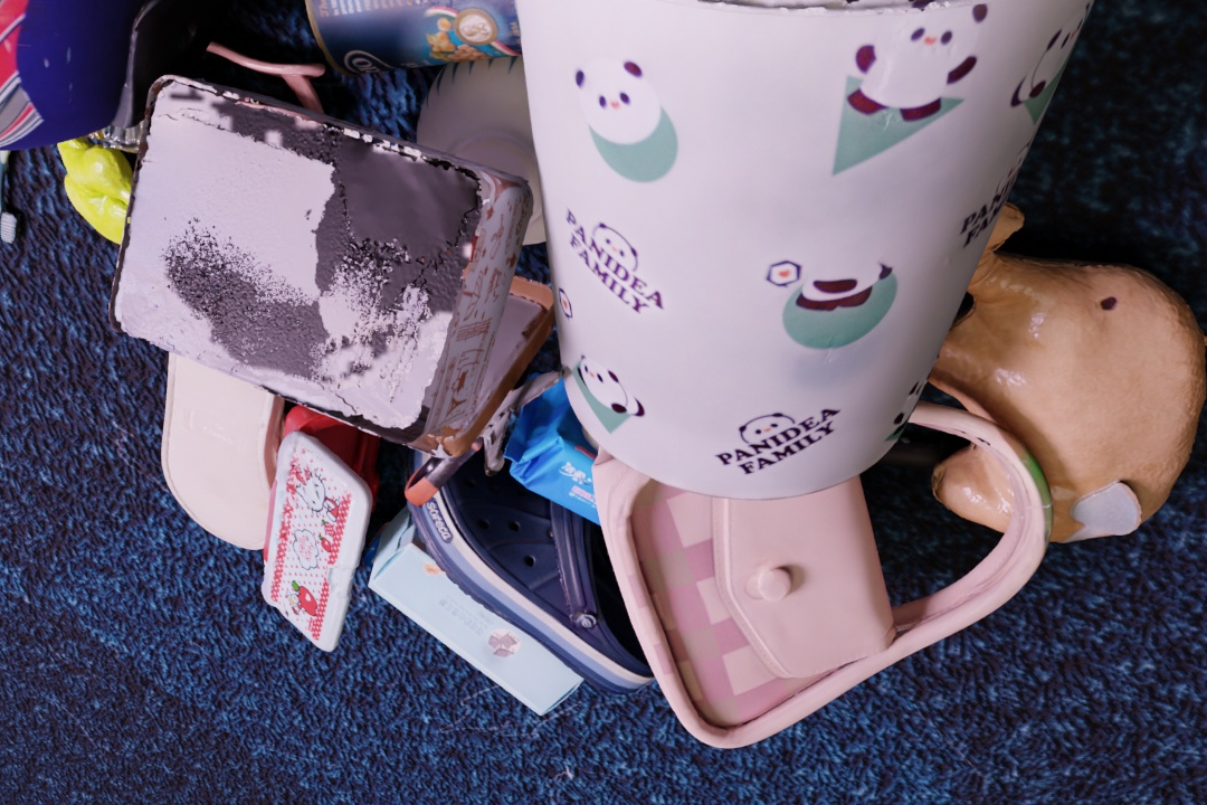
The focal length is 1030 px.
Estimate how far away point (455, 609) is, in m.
0.740
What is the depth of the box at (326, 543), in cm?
76.7
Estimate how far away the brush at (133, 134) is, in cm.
60.6
